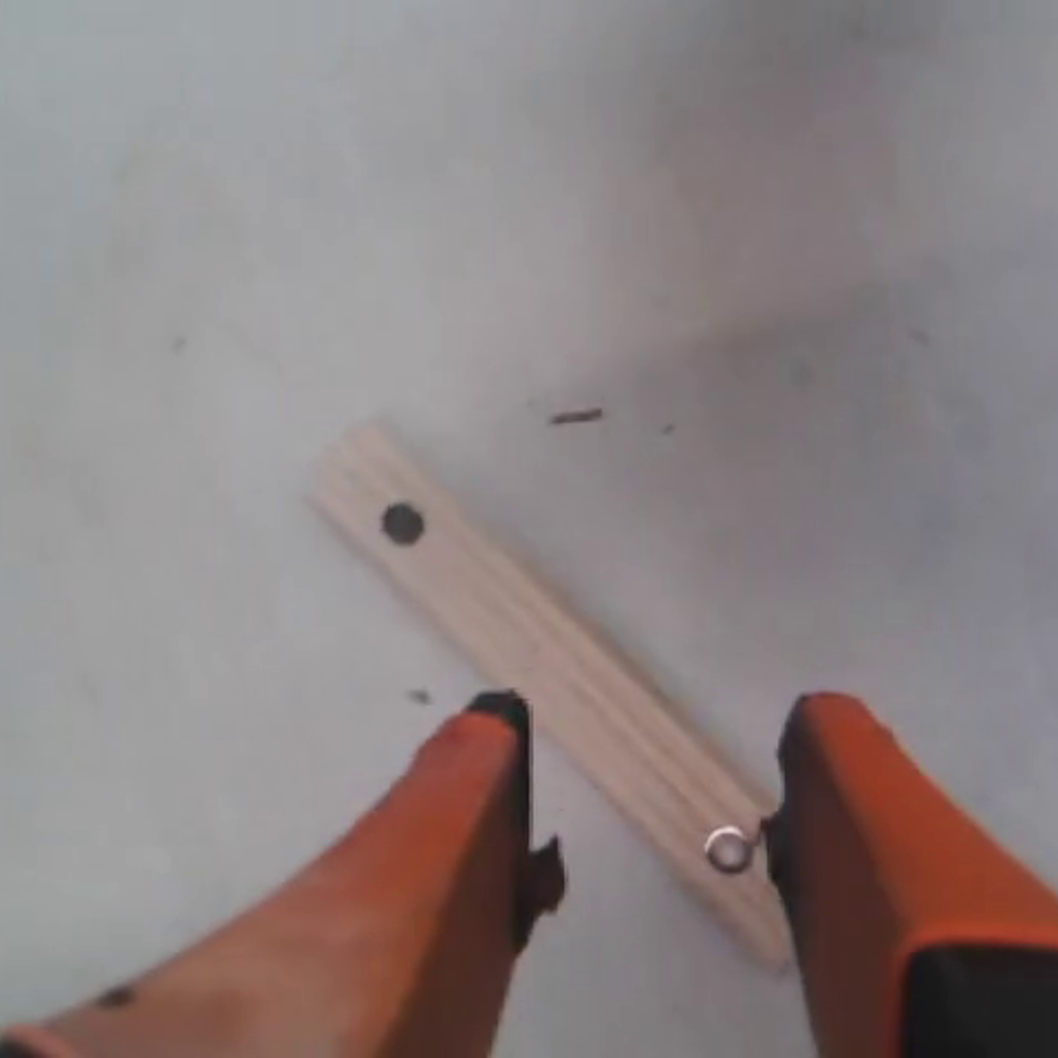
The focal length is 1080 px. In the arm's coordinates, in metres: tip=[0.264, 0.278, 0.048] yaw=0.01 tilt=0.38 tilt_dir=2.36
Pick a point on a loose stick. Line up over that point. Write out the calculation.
Loose stick: at (549, 664)
Where the gripper would land: (758, 650)
Error right in the image ≈ -0.035 m
Error up in the image ≈ -0.005 m
Image right, in the arm's axes = (cos(yaw), sin(yaw)) = (cos(0.01), sin(0.01)) = (1.000, 0.010)
Image up, in the arm's axes = (-sin(yaw), cos(yaw)) = (-0.010, 1.000)
Move = error right × image right + error up × image up = -0.035 × (1.000, 0.010) + (-0.005) × (-0.010, 1.000) = (-0.035, -0.005) m
New position = tip + move = (0.264, 0.278) + (-0.035, -0.005) = (0.229, 0.273) m
Distance to move = √((-0.035)² + (-0.005)²) = 0.035 m
Lined up already (within 0.02 m)? 0.035 ≥ 0.02, so no
